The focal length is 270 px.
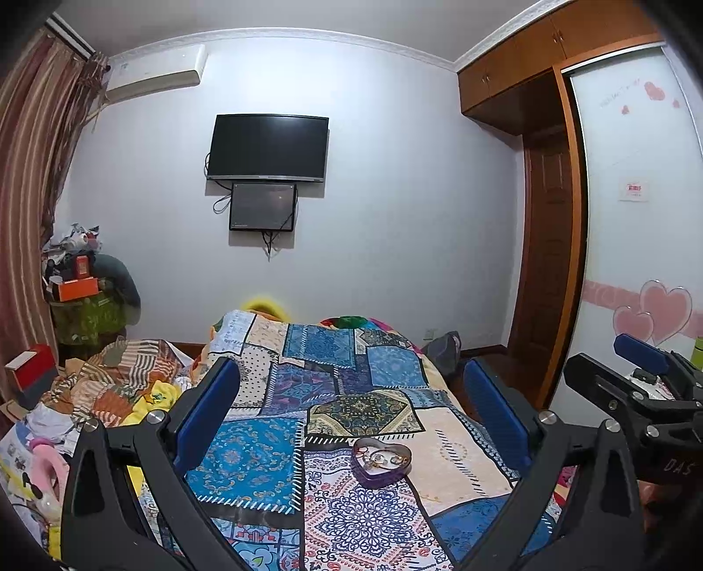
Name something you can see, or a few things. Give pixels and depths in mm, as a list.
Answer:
- patchwork bedspread (259,457): 384 mm

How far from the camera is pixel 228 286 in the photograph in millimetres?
1573

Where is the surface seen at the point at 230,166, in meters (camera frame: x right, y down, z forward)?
(-0.725, -0.692, 1.382)

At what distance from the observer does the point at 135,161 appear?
4.102 feet

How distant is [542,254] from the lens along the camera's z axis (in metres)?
1.76

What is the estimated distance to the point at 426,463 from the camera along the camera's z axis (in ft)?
1.25

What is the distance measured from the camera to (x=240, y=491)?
28.2cm

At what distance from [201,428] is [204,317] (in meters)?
1.75

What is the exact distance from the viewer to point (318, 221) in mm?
1645

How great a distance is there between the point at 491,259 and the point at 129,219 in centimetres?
274.2

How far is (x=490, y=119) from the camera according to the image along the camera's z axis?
1.70 meters

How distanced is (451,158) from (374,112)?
66.5 centimetres

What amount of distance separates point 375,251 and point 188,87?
180.5 cm

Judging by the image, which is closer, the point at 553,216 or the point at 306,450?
the point at 306,450

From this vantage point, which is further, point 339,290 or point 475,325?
point 475,325

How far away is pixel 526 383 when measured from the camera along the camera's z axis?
167.2 centimetres

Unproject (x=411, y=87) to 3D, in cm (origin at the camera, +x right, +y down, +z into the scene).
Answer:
(44.5, -148.1, 161.4)

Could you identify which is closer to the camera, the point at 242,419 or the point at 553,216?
the point at 242,419
